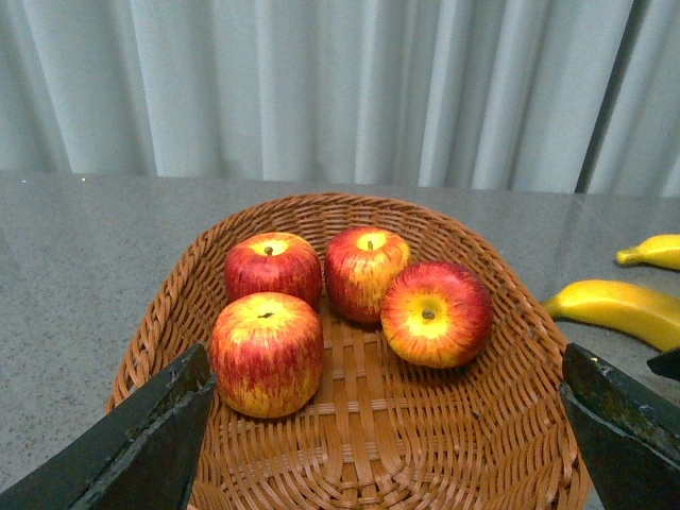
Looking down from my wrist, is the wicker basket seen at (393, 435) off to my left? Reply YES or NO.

NO.

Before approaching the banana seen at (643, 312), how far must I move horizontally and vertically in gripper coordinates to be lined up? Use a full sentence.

The sideways and vertical offset from the gripper's axis to the banana seen at (643, 312) is 0.237 m right and 0.136 m down.

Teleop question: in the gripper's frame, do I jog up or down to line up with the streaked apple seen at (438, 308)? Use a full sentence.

For pointing at the streaked apple seen at (438, 308), the required vertical shift in the tool frame is down.

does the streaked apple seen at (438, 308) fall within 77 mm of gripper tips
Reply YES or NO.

NO.

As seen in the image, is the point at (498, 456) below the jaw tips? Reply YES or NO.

YES.

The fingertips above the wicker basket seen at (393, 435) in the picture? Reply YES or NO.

YES.

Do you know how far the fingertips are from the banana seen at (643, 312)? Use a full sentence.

The banana seen at (643, 312) is located 0.336 m from the end effector's fingertips.

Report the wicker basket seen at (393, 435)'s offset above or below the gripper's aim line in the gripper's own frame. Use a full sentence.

For the arm to point straight at the wicker basket seen at (393, 435), its up/down shift in the gripper frame is 0.144 m down.

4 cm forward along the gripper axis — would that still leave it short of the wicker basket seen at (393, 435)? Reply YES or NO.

YES.

